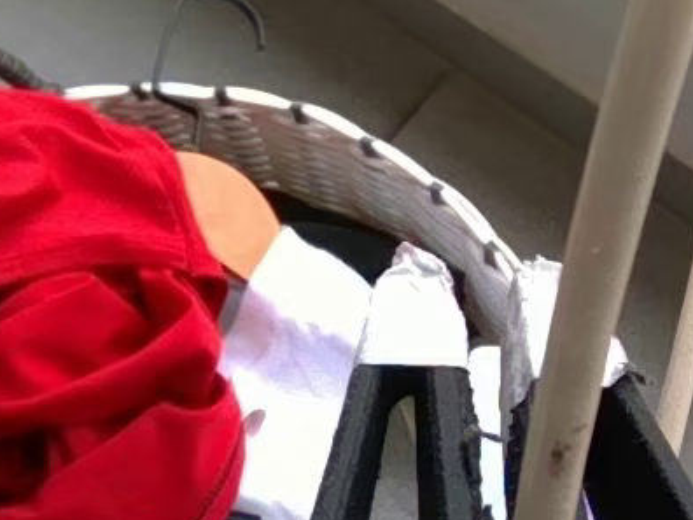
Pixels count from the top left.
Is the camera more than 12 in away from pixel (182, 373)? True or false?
true
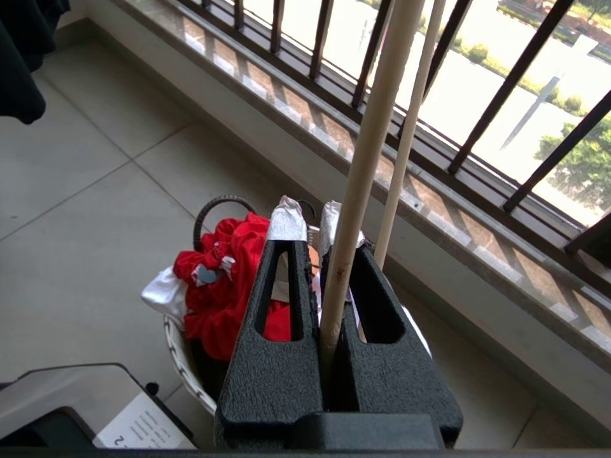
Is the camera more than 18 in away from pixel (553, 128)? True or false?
true
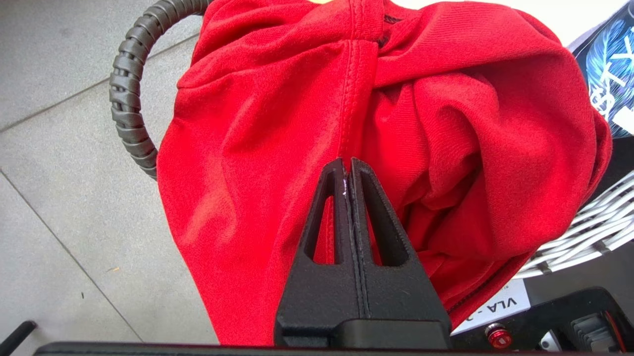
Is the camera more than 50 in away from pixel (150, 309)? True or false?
false
